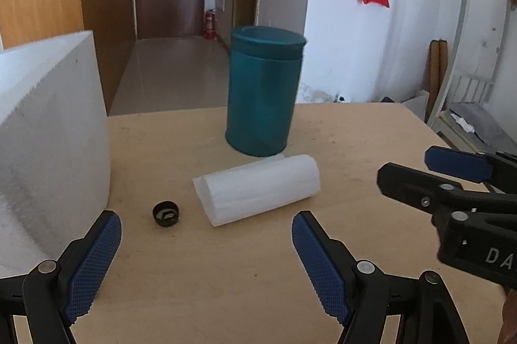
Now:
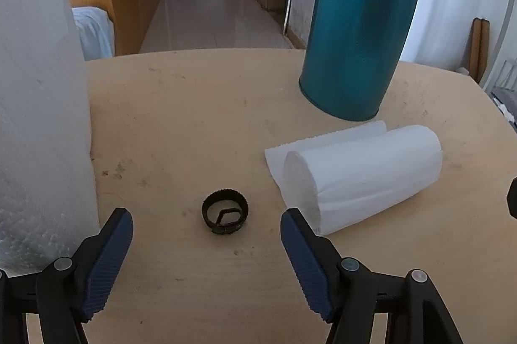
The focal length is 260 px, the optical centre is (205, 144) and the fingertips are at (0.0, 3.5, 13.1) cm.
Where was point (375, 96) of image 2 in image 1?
[280, 139]
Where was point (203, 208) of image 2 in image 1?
[153, 212]
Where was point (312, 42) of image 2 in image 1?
[230, 107]
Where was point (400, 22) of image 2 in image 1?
[289, 87]
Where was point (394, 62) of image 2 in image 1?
[290, 113]
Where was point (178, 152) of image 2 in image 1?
[139, 182]
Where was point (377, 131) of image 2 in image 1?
[267, 162]
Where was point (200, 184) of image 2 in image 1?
[151, 199]
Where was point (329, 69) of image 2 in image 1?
[240, 124]
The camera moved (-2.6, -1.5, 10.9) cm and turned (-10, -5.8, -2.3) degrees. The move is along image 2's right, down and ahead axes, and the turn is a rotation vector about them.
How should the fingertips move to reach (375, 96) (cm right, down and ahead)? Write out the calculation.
Same point in image 1: (280, 139)
Lens distortion: too large to triangulate
Estimated depth ≈ 18.6 cm
Right of the camera ≈ 14.7 cm
Down from the camera ≈ -4.1 cm
From the fingertips = (right, down, depth) - fingertips = (14.7, -4.1, 18.6) - (0.0, 3.5, 13.1) = (14.7, -7.6, 5.5) cm
Would the fingertips close on that exact spot? no
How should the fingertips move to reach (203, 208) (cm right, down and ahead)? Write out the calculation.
Same point in image 1: (153, 212)
Lens distortion: too large to triangulate
Estimated depth ≈ 13.9 cm
Right of the camera = (x - centre x) · depth / focal length = (203 - 205) · 13.9 / 260 = -0.1 cm
Down from the camera = (y - centre y) · depth / focal length = (208 - 144) · 13.9 / 260 = 3.4 cm
From the fingertips = (right, down, depth) - fingertips = (-0.1, 3.4, 13.9) - (0.0, 3.5, 13.1) = (-0.1, -0.1, 0.8) cm
Would the fingertips close on that exact spot? maybe
